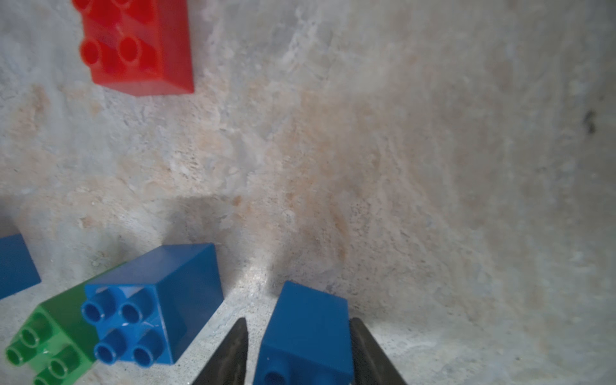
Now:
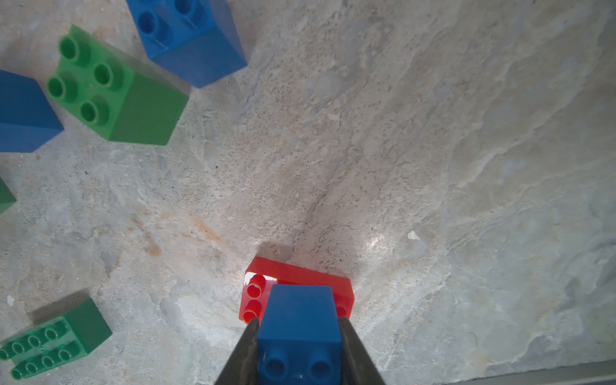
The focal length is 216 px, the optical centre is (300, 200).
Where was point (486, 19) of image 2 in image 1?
[462, 355]
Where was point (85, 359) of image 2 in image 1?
out of view
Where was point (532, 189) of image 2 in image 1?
out of view
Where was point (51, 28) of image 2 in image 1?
[48, 205]
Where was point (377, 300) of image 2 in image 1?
out of view
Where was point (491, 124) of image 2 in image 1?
out of view
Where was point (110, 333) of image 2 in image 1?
out of view
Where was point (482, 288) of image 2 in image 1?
out of view
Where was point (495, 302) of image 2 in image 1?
out of view
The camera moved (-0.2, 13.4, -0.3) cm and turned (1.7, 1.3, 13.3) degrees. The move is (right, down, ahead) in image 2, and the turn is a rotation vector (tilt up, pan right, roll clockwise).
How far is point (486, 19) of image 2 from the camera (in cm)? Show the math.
In image 1: (462, 355)
Lens distortion: small, but non-square pixels can throw off triangulation
Depth by eye ≈ 10.5 cm
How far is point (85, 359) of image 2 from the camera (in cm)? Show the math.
In image 1: out of view, so can't triangulate
Depth by eye ≈ 17.3 cm
